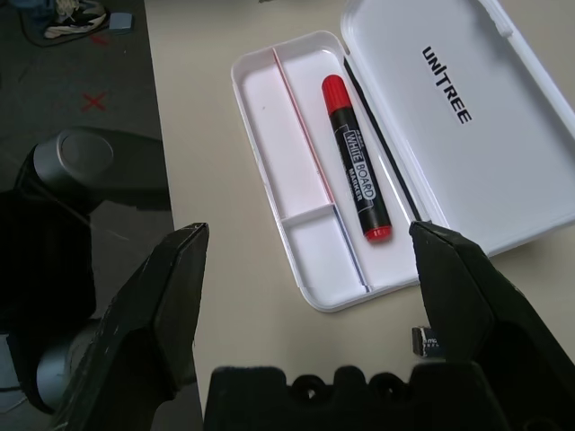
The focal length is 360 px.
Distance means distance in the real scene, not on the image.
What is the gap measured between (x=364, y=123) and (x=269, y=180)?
0.255 ft

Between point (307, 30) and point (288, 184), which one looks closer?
point (288, 184)

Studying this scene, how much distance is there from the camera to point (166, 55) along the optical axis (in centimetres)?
29.0

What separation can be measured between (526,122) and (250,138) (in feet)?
0.537

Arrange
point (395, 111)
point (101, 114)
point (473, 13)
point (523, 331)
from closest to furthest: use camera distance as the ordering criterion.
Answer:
point (523, 331) < point (473, 13) < point (395, 111) < point (101, 114)

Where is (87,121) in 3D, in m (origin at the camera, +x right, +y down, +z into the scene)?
(-0.651, -0.312, 1.180)

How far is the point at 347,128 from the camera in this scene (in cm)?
23.9

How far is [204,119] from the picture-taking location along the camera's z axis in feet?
0.876

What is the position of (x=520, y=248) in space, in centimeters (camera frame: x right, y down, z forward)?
(15.0, 2.1, 22.2)

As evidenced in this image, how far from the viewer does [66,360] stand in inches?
12.82

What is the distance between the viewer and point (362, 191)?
0.225 metres

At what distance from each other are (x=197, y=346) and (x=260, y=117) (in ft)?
0.535

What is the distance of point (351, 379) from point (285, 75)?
0.242m

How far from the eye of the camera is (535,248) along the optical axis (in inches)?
8.64

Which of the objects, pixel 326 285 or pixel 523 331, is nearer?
pixel 523 331

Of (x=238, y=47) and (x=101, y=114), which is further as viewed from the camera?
(x=101, y=114)

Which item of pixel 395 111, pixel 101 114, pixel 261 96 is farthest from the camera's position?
pixel 101 114

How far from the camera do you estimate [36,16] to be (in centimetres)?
136.6

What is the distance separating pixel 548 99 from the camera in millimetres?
155

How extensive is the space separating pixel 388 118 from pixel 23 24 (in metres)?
1.705

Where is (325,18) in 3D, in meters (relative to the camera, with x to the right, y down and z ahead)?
(0.036, -0.161, 0.289)

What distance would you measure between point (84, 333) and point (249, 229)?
230mm

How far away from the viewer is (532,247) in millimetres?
220
